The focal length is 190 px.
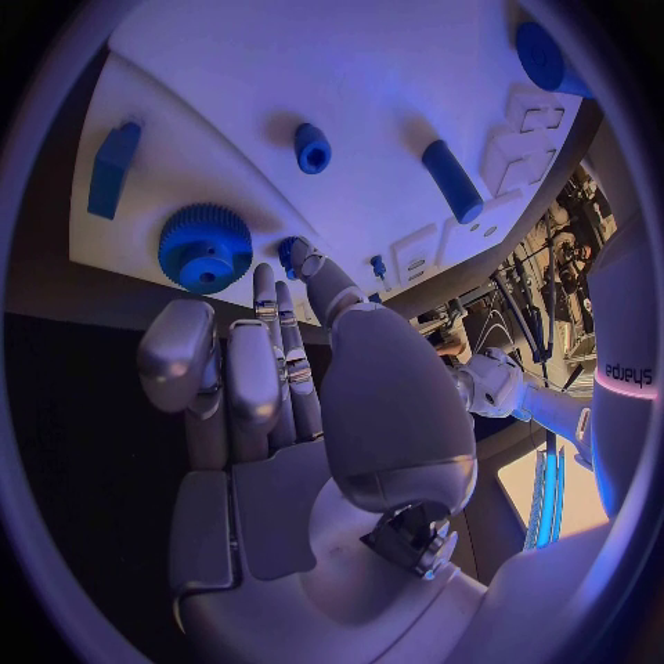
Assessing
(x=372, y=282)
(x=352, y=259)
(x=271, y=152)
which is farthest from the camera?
(x=372, y=282)

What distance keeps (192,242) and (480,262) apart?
499mm

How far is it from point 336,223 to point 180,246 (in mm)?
101

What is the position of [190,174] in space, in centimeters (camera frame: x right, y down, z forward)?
(-6.6, -6.1, 6.3)

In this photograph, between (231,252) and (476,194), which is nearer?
(476,194)

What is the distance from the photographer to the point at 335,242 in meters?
0.145

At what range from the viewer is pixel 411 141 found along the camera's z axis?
0.072 metres

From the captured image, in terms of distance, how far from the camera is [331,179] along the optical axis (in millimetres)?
88

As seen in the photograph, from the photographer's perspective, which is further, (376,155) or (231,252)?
(231,252)

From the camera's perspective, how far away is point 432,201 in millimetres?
125

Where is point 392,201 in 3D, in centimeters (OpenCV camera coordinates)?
(4.7, -7.5, 11.7)

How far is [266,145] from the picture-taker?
0.061 meters

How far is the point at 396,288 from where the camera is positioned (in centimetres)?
30.2

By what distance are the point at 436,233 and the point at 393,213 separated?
7.4 cm

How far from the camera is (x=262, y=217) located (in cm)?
10.6

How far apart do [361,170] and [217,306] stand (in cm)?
17.2

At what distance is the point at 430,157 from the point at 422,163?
1.2 cm

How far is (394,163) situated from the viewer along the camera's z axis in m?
0.085

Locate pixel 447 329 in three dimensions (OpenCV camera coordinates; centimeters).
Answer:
(107.4, -1.0, 145.0)

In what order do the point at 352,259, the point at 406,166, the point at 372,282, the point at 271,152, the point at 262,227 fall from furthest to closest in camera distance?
1. the point at 372,282
2. the point at 352,259
3. the point at 262,227
4. the point at 406,166
5. the point at 271,152

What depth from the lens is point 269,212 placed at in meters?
0.104

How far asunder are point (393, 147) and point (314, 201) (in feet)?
0.165
